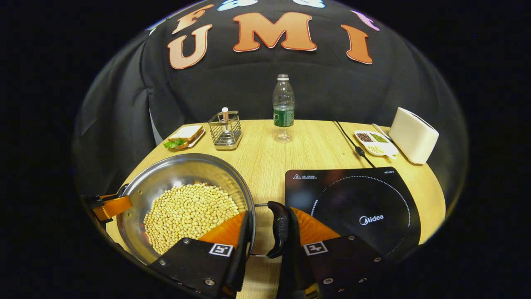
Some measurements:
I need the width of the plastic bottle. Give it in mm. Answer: 64 mm
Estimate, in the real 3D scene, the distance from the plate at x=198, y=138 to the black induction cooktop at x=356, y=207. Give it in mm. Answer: 561 mm
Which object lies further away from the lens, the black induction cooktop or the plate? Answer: the plate
